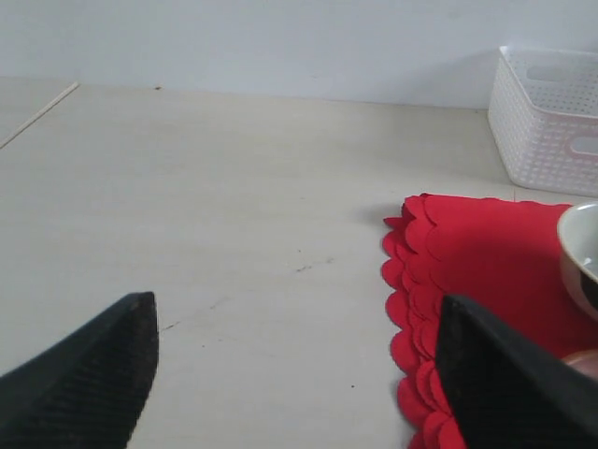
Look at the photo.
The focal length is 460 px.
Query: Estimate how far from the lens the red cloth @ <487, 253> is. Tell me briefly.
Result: I'd estimate 13.7 in.
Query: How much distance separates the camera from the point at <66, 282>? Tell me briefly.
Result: The point at <66, 282> sits about 12.9 in away.
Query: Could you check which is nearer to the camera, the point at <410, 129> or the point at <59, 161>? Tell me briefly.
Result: It looks like the point at <59, 161> is nearer.
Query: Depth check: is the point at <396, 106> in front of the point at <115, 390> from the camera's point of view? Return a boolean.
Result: false
